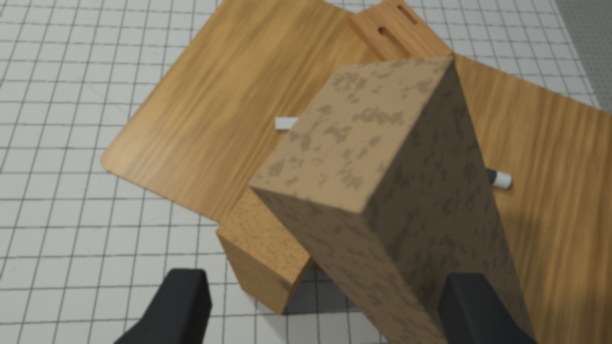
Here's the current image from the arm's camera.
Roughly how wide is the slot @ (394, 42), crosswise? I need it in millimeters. 10 mm
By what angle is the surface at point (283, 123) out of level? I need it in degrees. 2°
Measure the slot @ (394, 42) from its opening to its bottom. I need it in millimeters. 8 mm
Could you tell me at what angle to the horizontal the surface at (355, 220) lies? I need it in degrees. 90°
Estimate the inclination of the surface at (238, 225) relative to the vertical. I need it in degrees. 90°
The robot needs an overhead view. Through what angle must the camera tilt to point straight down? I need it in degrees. 25°
